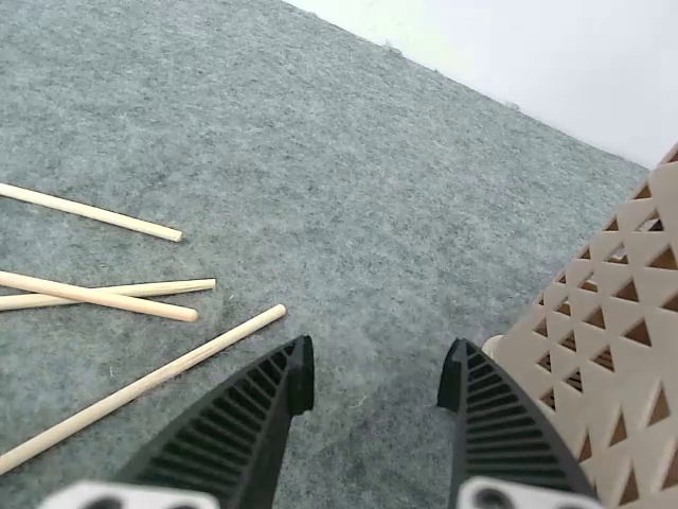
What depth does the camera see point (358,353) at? 20.0cm
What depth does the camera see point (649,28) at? 27.7cm
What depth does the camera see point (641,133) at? 31.9cm
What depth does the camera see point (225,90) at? 27.5cm
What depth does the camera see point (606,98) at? 31.2cm
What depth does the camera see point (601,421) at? 12.7cm
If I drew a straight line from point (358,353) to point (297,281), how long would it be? 4.2cm
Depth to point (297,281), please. 21.3cm
